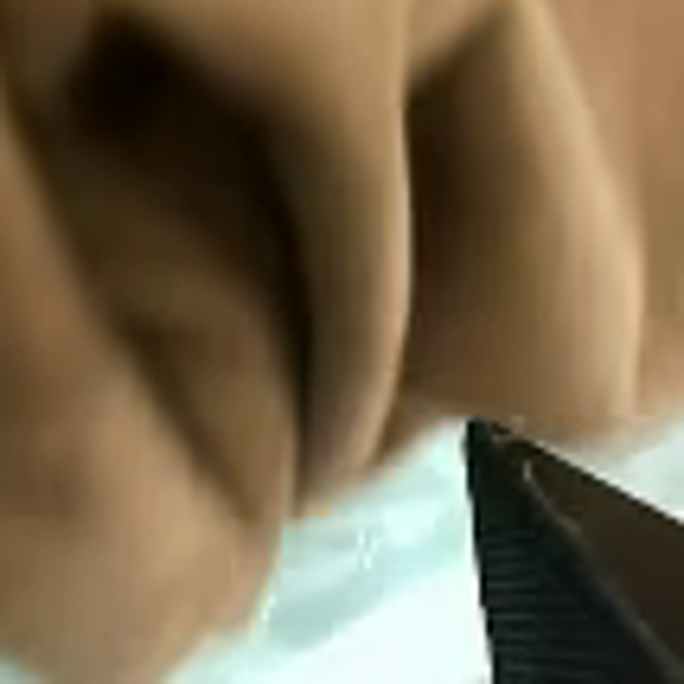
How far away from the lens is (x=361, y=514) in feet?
1.024

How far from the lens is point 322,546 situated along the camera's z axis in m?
0.304

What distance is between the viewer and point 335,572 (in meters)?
0.313

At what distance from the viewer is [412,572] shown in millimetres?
341
